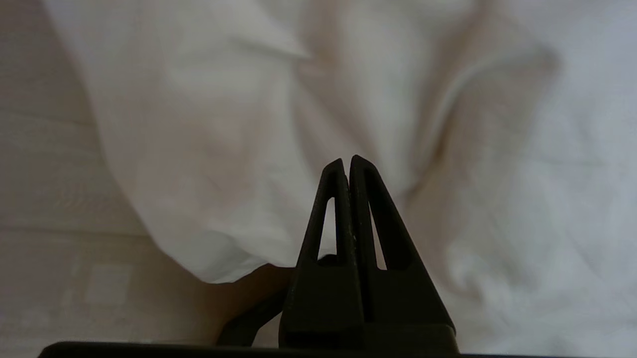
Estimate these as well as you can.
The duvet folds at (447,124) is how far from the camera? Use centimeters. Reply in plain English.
In this image, the depth of the duvet folds at (447,124) is roughly 13 cm.
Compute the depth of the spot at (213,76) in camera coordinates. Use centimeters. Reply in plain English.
From the lens, the spot at (213,76) is about 14 cm away.
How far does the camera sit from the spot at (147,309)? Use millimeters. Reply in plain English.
The camera sees the spot at (147,309) at a depth of 623 mm.
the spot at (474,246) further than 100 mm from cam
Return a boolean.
true
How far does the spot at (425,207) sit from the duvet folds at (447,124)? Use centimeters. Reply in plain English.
Measured point to point, the duvet folds at (447,124) and the spot at (425,207) are 4 cm apart.
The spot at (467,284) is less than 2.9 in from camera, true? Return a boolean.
false
